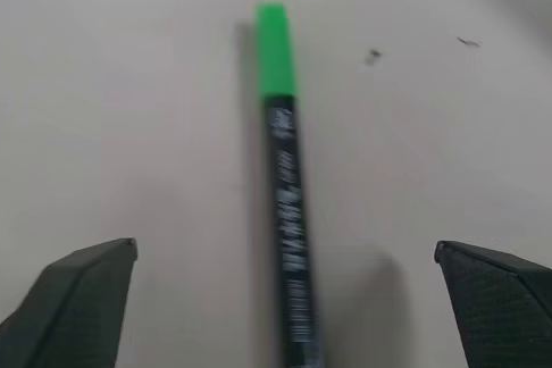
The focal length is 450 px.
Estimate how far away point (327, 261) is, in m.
0.121
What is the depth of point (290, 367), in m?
0.107
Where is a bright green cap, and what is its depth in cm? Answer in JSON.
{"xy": [273, 25], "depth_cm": 13.5}
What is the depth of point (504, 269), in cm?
7.6
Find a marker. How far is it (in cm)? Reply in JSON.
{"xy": [303, 362], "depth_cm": 10.8}
